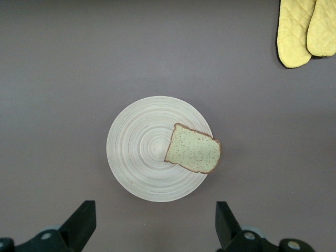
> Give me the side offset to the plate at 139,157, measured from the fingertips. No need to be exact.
left 3 inches
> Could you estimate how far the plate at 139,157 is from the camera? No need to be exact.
24 inches
